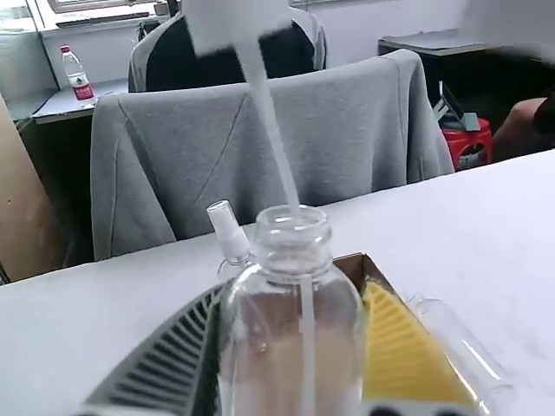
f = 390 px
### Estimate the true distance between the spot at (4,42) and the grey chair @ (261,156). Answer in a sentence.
The vector from the spot at (4,42) to the grey chair @ (261,156) has a length of 57.0 in.

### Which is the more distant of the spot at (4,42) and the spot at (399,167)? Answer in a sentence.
Comparing the spot at (4,42) with the spot at (399,167), the object at greater depth is the spot at (4,42).

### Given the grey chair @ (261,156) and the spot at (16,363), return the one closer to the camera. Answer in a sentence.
Looking at the grey chair @ (261,156) and the spot at (16,363), what sits nearer the lens is the spot at (16,363).

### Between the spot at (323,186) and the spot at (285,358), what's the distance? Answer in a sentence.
The actual distance between the spot at (323,186) and the spot at (285,358) is close to 20.8 in.

